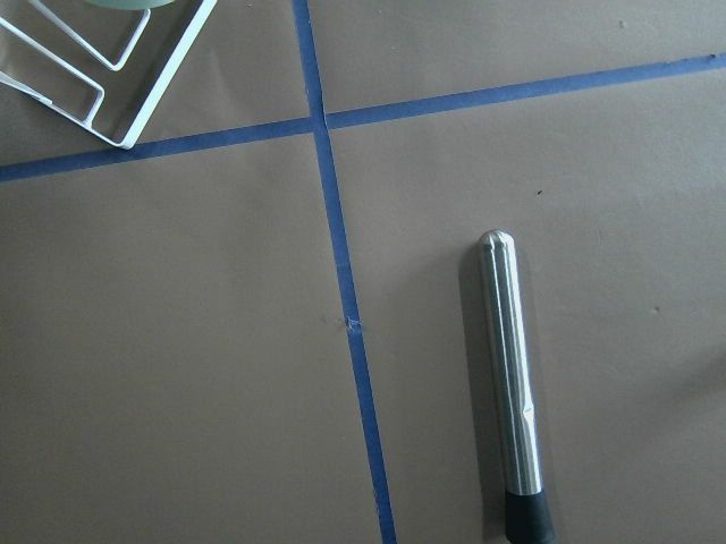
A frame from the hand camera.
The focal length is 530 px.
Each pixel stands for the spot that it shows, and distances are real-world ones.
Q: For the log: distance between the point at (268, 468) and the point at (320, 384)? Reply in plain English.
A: Straight line: 7 centimetres.
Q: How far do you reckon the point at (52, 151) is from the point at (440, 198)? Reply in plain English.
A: My estimate is 25 centimetres.
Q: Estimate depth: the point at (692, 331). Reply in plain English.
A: The depth is 36 centimetres.
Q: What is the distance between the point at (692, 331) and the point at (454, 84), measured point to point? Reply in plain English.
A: Around 23 centimetres, point to point.
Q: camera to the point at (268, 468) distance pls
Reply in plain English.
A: 35 centimetres.
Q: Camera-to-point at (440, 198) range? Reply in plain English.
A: The camera is 35 centimetres from the point at (440, 198).
